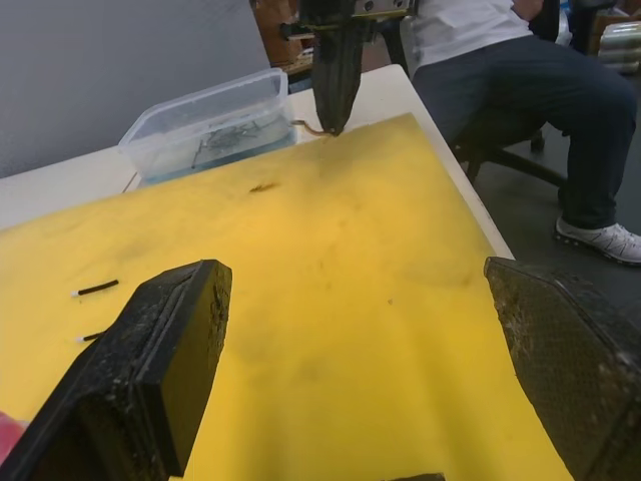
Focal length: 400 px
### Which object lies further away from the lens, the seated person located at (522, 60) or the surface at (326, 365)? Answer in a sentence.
Of the seated person located at (522, 60) and the surface at (326, 365), the one farther from the camera is the seated person located at (522, 60).

